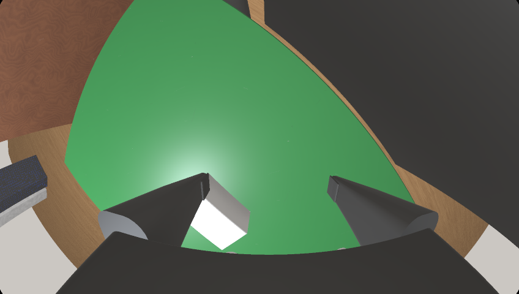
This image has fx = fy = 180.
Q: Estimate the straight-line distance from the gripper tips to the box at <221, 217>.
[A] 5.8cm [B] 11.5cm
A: B
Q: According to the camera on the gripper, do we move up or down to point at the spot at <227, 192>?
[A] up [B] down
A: B
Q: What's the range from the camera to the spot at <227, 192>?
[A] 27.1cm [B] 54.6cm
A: A
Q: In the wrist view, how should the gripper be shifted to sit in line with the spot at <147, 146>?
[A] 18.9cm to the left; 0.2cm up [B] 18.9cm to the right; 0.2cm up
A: A
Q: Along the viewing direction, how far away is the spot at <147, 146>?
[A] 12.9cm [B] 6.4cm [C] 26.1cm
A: C
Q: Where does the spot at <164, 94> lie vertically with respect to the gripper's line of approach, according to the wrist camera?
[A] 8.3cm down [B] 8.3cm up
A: B
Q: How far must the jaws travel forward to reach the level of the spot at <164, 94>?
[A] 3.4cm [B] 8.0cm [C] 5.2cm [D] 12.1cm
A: D
